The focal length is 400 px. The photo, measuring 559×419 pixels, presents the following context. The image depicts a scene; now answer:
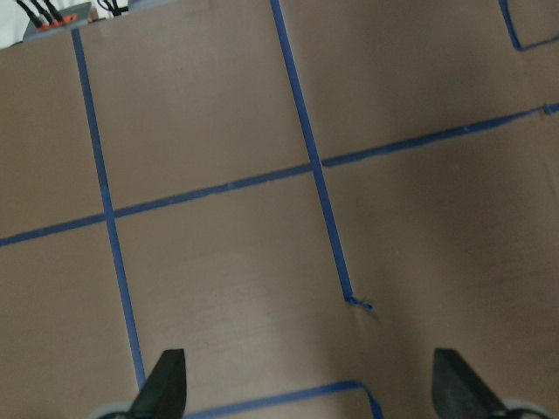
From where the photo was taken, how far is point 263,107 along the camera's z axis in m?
0.46

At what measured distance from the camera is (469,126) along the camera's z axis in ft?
1.45

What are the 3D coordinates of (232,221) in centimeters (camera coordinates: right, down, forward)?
(-5.4, 1.1, 44.9)

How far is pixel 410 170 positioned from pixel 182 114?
0.866 feet

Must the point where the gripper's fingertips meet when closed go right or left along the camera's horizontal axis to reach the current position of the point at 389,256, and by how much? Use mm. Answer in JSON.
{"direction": "right", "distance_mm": 102}

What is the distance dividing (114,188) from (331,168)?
247 mm

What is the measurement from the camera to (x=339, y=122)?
1.482 ft

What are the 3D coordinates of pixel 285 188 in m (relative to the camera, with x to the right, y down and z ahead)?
(0.004, -0.025, 0.448)

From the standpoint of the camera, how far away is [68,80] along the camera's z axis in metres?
0.48

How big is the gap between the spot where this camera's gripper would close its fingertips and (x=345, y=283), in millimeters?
279

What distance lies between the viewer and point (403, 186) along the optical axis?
0.44 metres

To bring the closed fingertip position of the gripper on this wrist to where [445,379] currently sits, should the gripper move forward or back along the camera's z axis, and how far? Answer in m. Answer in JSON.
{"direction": "back", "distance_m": 0.027}

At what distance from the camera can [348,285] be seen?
43.3 cm

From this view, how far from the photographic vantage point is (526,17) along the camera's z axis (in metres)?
0.45

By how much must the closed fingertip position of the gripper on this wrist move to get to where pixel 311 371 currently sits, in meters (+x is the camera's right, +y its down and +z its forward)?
(0.019, 0.112, 0.267)

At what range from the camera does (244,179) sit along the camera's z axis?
453 millimetres

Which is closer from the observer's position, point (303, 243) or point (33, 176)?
point (303, 243)

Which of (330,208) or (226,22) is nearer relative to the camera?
(330,208)

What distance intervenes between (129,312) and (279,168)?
0.23 metres

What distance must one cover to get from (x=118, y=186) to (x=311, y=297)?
251 millimetres

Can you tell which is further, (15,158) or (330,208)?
(15,158)

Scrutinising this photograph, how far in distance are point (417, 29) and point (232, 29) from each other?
8.29 inches

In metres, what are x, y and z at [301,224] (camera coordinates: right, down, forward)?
(0.022, 0.015, 0.443)

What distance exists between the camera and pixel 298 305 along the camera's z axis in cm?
43.4
